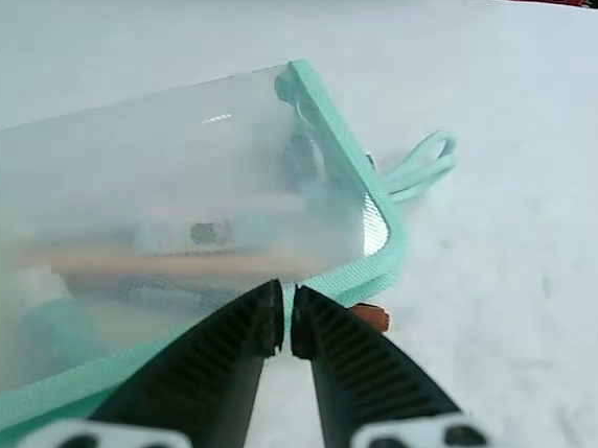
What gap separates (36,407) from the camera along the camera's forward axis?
143 mm

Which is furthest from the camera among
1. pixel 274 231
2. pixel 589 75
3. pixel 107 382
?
pixel 589 75

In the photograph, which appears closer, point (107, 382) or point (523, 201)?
point (107, 382)

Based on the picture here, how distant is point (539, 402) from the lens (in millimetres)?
191

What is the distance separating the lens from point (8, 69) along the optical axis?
31.2 centimetres

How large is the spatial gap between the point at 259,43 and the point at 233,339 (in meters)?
0.277

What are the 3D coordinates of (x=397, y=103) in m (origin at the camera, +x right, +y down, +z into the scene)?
(0.064, -0.078, 0.303)

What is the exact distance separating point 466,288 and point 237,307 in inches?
5.42

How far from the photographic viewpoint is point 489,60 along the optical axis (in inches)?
13.22

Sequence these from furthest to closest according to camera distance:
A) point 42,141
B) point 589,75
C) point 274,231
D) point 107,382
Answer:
point 589,75 > point 42,141 > point 274,231 > point 107,382

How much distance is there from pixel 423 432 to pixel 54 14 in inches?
15.29

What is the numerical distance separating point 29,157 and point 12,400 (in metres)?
0.156

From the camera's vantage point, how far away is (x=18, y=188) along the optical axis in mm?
242

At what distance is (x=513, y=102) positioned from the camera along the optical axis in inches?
12.10

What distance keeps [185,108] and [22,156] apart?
9.2cm

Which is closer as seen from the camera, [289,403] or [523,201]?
[289,403]

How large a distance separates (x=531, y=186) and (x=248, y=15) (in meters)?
0.239

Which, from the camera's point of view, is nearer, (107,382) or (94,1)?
(107,382)

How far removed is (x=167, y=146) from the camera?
261 mm

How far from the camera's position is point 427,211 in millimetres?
250

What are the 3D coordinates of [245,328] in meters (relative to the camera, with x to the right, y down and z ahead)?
(-0.013, 0.025, 0.115)

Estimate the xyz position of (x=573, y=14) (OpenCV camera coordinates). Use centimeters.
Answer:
(22.4, -17.2, 37.9)

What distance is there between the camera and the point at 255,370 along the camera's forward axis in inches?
4.51
